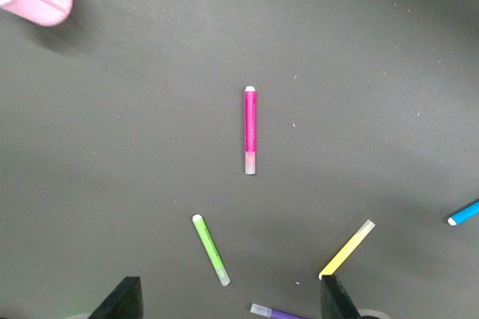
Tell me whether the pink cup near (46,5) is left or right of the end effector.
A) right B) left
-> B
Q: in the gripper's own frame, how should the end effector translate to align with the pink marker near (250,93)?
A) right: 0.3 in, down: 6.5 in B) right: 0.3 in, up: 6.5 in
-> B
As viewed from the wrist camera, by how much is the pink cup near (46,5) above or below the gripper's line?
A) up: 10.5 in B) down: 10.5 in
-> A
